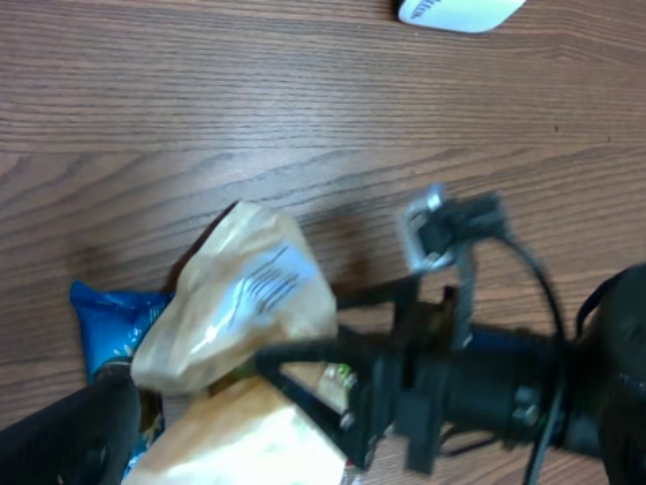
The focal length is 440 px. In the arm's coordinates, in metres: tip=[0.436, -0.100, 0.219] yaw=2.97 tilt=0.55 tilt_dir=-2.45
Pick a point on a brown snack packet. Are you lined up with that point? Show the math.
Brown snack packet: at (255, 297)
Where the gripper would land: (251, 287)
Error right in the picture ≈ 0.003 m
Error up in the picture ≈ -0.006 m
Picture right, in the arm's axes = (cos(yaw), sin(yaw)) = (cos(2.97), sin(2.97)) = (-0.985, 0.171)
Picture up, in the arm's axes = (-sin(yaw), cos(yaw)) = (-0.171, -0.985)
Move = error right * picture right + error up * picture up = 0.003 * (-0.985, 0.171) + (-0.006) * (-0.171, -0.985) = (-0.002, 0.006) m
Goal = tip + move = (0.436, -0.100) + (-0.002, 0.006) = (0.434, -0.094) m
Length of the move = sqrt((-0.002)^2 + 0.006^2) = 0.006 m
Lined up (within 0.02 m)? 0.006 < 0.02, so yes
